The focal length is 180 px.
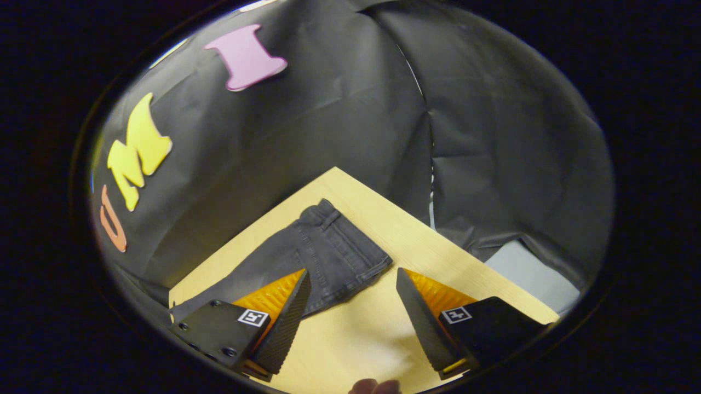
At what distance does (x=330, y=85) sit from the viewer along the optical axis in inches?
13.68

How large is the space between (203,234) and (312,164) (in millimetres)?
445

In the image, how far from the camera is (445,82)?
1.218 feet

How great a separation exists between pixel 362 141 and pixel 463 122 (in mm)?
369

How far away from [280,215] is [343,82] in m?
0.418

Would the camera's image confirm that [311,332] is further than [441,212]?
No

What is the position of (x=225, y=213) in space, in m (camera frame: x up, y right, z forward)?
(-0.042, -0.375, 0.425)

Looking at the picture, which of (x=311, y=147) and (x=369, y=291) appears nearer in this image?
(x=369, y=291)

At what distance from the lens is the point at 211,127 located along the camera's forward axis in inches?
11.73

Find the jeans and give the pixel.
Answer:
(323,256)

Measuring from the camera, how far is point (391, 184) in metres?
0.575

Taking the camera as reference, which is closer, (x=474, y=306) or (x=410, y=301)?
(x=474, y=306)

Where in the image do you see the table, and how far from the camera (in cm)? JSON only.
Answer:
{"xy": [438, 251], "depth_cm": 16.5}

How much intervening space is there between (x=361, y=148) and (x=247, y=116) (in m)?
0.321

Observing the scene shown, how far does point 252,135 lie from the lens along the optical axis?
0.361 m

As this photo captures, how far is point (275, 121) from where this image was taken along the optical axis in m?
0.362

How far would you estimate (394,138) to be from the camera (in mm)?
486

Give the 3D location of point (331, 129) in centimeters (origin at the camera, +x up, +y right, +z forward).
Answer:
(20.8, -5.2, 41.4)

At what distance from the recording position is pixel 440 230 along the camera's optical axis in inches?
32.76
